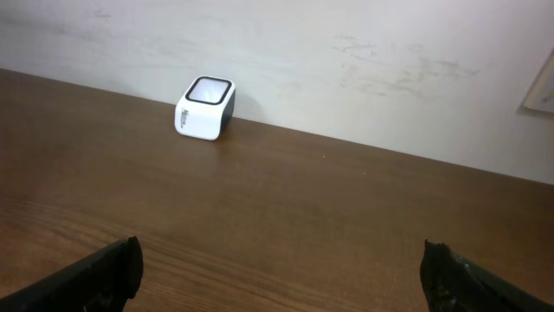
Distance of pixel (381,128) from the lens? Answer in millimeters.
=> Roughly 592 mm.
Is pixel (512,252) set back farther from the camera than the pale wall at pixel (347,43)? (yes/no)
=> No.
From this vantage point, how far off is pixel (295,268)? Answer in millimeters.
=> Roughly 302 mm.
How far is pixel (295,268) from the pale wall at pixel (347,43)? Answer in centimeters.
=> Roughly 42.2 cm.
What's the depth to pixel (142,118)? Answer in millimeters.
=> Roughly 580 mm.
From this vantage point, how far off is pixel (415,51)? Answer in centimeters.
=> Roughly 51.4 cm.
